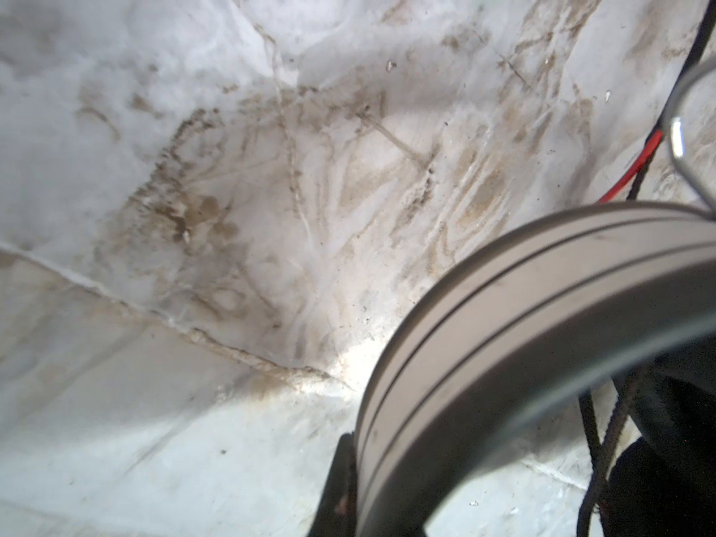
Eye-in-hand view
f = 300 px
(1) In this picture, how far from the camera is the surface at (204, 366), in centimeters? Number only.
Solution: 11.6
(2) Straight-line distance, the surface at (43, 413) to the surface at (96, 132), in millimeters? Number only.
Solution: 90
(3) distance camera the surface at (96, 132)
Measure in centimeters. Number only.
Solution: 9.8
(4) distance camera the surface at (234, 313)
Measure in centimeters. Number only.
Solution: 11.5
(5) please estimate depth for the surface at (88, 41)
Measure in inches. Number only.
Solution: 3.7
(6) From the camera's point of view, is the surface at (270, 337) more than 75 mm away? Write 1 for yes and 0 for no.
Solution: 1
